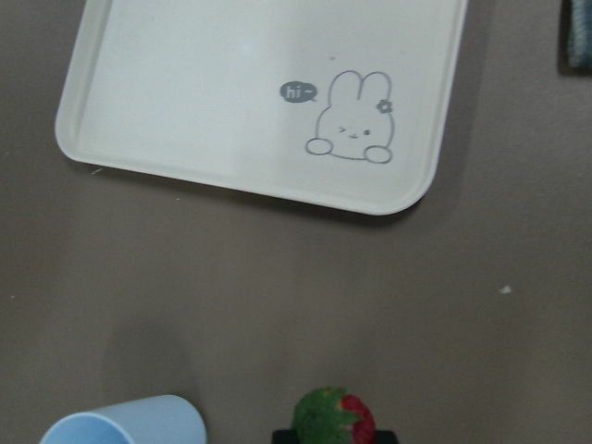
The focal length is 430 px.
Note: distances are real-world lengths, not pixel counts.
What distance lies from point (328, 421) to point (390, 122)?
0.659 feet

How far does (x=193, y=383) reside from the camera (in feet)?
0.999

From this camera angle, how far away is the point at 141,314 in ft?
1.064

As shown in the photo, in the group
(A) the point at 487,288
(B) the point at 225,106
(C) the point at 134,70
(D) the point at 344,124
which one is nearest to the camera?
(A) the point at 487,288

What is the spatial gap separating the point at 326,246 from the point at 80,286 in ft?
0.674

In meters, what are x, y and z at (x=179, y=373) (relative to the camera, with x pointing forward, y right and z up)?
(0.309, -0.085, -0.110)

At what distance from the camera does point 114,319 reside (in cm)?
33.1

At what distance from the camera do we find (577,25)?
24.6 cm

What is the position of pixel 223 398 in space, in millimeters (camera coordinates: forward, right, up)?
(297, -51, -123)

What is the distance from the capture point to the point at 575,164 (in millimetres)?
251

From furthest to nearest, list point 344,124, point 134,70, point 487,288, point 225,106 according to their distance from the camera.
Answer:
point 134,70, point 225,106, point 344,124, point 487,288

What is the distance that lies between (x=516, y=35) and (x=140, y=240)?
0.299m

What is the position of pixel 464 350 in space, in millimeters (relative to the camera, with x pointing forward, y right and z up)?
(256, 100, -77)

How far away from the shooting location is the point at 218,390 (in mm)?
298

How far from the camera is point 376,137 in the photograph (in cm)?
28.6

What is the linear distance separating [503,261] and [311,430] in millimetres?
170

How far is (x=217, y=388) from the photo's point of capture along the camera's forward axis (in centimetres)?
29.9

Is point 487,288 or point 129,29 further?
point 129,29

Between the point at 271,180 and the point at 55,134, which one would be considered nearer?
the point at 271,180

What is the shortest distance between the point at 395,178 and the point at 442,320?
0.094 m

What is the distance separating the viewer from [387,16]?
0.295 metres

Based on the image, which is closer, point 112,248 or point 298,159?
point 298,159
